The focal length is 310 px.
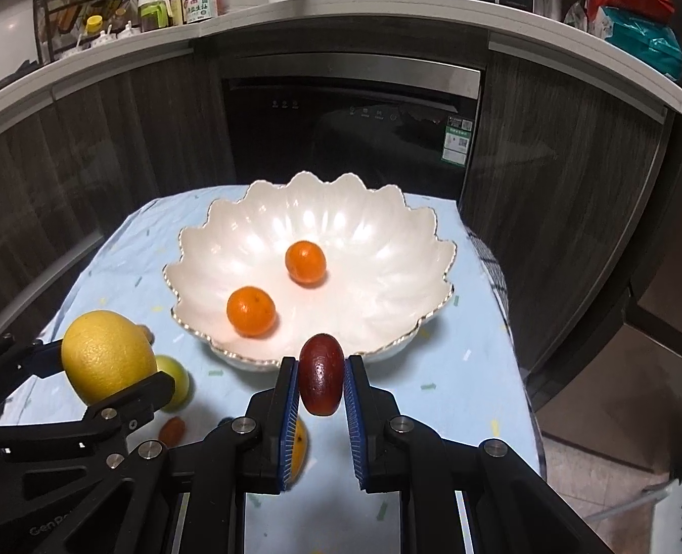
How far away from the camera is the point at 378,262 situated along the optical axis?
0.356 metres

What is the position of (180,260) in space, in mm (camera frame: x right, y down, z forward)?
(-162, -18, 287)

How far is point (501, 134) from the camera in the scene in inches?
16.17

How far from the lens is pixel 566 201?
40.7cm

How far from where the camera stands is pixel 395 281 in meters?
0.331

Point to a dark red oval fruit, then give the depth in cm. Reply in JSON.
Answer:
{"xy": [321, 374], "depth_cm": 11.2}

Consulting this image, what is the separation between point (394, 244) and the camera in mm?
354

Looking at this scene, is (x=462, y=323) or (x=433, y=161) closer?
(x=462, y=323)

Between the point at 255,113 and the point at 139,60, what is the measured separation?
30.6cm

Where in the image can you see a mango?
[298,450]

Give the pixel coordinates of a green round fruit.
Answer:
[177,382]

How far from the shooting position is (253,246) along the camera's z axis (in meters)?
0.368

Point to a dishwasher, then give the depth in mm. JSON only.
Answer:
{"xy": [346, 137], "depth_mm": 566}

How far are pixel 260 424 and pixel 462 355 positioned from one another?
23.9cm

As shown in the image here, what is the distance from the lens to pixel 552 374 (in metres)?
0.563

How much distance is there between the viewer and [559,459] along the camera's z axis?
22.08 inches

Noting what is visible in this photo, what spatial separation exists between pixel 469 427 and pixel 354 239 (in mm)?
250

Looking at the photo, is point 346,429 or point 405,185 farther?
point 405,185

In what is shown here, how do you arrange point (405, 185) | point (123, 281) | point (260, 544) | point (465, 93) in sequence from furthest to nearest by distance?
point (405, 185) → point (465, 93) → point (123, 281) → point (260, 544)

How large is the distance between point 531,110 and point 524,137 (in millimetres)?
49

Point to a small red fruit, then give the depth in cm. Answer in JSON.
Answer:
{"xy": [172, 431], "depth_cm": 20.2}

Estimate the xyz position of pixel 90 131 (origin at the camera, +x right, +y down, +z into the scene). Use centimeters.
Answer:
(-48.6, -29.4, 41.4)
